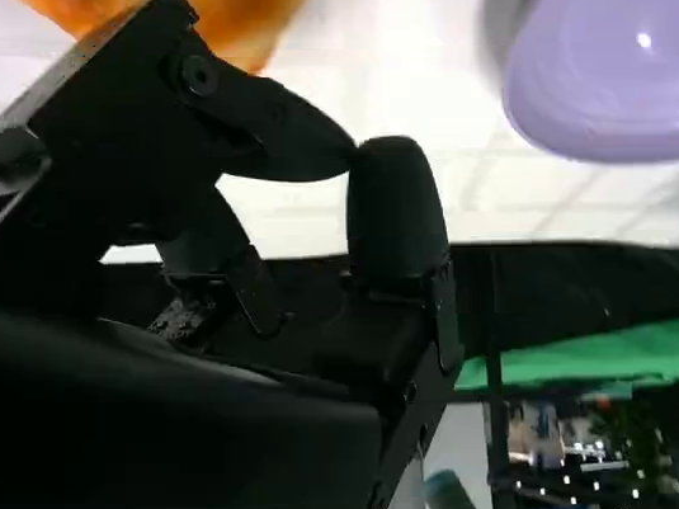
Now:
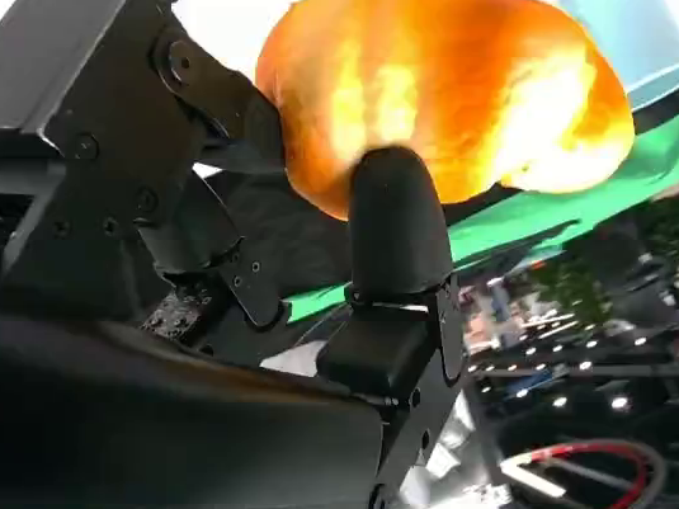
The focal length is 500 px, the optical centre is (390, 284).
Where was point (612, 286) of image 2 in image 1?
[677, 445]
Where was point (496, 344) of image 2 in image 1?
[532, 461]
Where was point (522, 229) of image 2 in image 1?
[599, 367]
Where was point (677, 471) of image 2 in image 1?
out of view
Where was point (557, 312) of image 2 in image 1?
[604, 448]
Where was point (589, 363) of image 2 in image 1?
out of view
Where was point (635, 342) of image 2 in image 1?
out of view
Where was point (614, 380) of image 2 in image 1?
out of view
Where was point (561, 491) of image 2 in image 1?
out of view
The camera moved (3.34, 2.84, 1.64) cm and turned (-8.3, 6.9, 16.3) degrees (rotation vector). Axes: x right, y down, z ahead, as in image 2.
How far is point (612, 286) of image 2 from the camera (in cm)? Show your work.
Same point in image 1: (677, 445)
Lens distortion: small
With the camera's turn undone = (677, 445) rotated by (8.3, -6.9, -16.3) degrees = (617, 291)
Parallax in x = 617 - 612 = 5 px, too small to triangulate
Depth ~ 231.6 cm
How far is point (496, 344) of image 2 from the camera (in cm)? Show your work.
Same point in image 1: (532, 461)
Lens distortion: small
With the camera's turn undone = (532, 461) rotated by (8.3, -6.9, -16.3) degrees = (497, 345)
Parallax in x = 497 - 496 = 1 px, too small to triangulate
Depth ~ 527.7 cm
